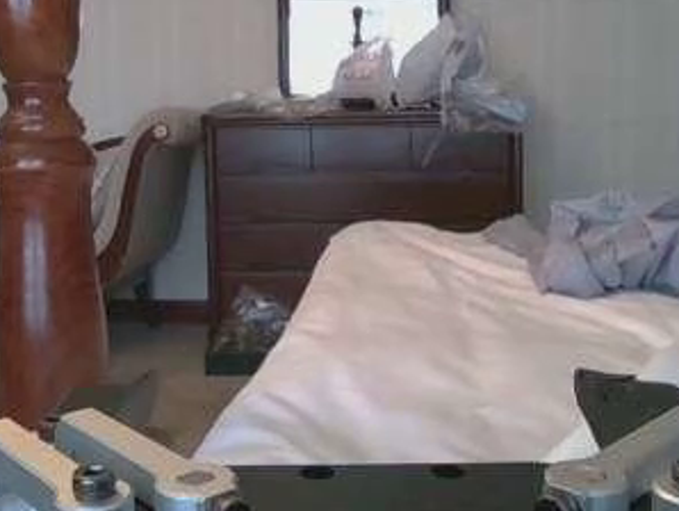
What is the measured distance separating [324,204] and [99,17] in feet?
4.433

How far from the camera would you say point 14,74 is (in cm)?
71.5

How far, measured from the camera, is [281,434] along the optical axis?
26.29 inches

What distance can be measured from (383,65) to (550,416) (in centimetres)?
279.1

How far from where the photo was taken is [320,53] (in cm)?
366.0

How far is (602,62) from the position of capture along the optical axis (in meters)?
3.634

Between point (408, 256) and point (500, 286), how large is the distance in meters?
0.218

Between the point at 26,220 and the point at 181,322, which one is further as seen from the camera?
the point at 181,322

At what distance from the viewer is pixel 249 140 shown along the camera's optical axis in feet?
10.752

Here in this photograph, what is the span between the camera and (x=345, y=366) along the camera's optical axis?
2.701ft

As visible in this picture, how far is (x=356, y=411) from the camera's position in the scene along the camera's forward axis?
0.726 m

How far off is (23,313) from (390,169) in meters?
2.585

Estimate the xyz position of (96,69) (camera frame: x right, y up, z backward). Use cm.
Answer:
(-103.8, 79.7, -377.4)

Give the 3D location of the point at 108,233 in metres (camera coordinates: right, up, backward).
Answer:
(-0.801, 0.078, -3.102)

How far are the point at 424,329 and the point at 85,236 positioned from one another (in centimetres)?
37.5

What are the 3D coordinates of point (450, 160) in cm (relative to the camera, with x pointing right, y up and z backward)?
(39.9, 34.4, -323.8)

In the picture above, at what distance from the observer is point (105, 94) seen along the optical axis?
3788 millimetres

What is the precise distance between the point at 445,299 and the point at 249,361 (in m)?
1.971

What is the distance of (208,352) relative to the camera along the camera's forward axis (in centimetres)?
312.3
